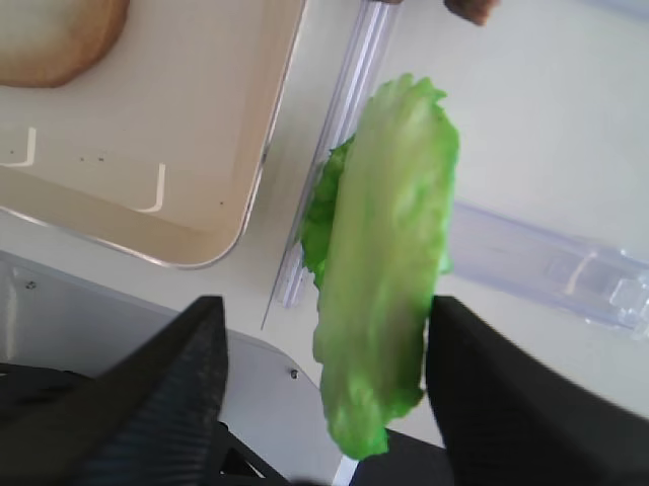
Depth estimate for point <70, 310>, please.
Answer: I'd say 0.535m.
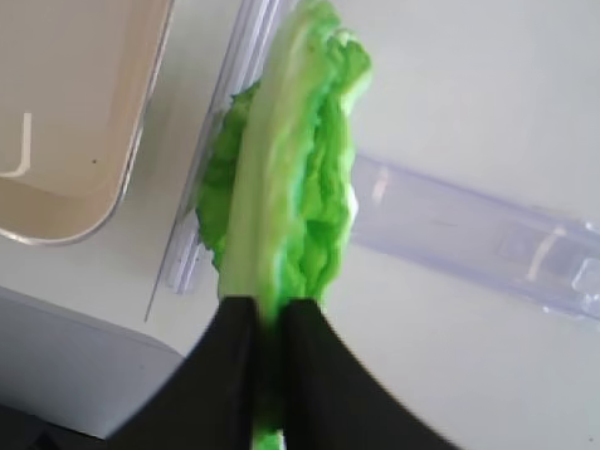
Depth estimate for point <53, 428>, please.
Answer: I'd say 0.514m.
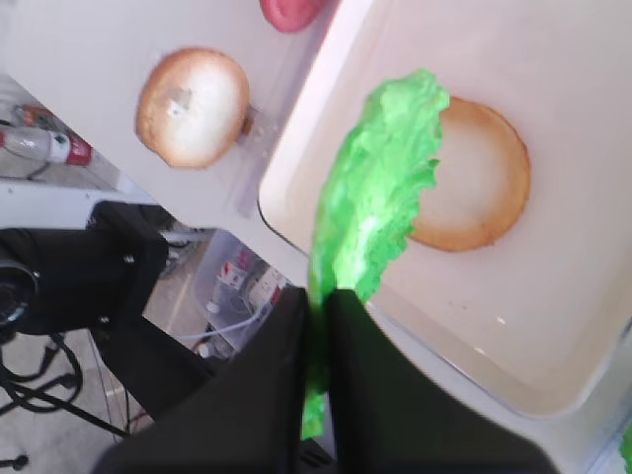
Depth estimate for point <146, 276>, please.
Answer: I'd say 0.492m.
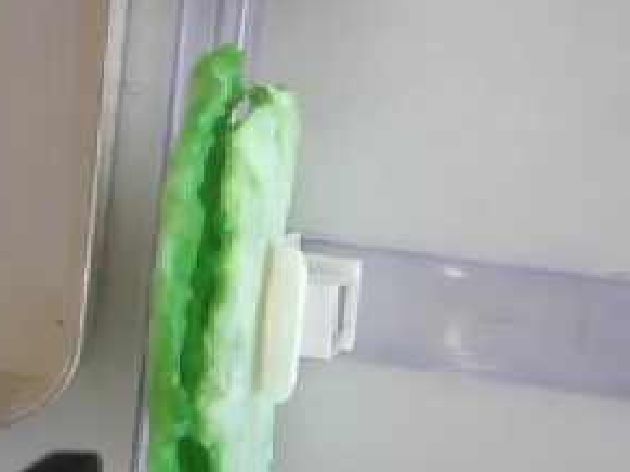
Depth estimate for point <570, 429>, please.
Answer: I'd say 0.293m.
